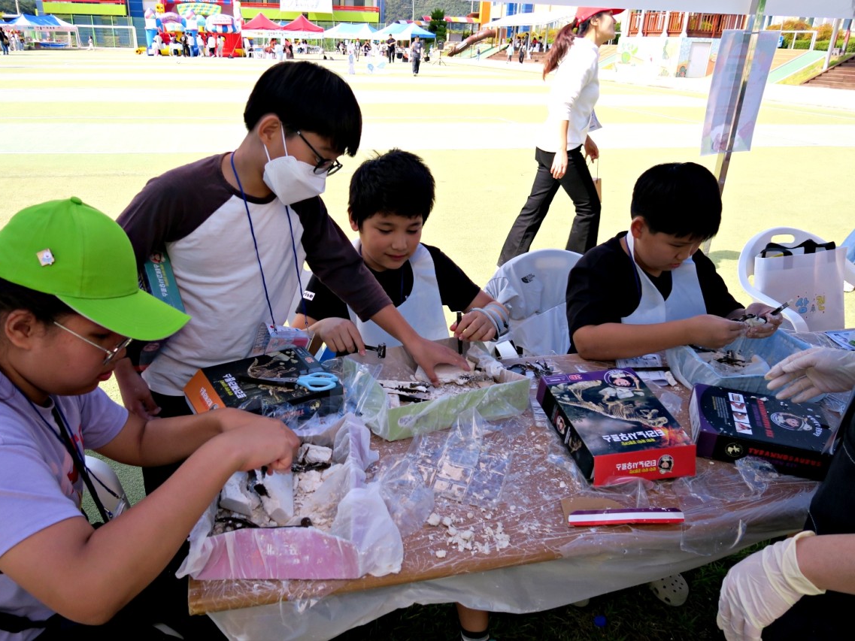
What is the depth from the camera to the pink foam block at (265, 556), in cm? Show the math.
Edge pixels: (189, 574), (361, 574)
Physical span across the view ≈ 32.8 cm
Apparent span = 361 - 189 = 172 px
Focal length ≈ 580 px
Distance = focal length · physical span / apparent span = 580 · 32.8 / 172 = 110.6 cm
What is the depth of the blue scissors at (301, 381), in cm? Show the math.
Edge pixels: (245, 382), (337, 378)
Physical span across the view ≈ 24.3 cm
Apparent span = √((337 - 245)² + (382 - 378)²) = 92 px
Distance = focal length · physical span / apparent span = 580 · 24.3 / 92 = 153.2 cm
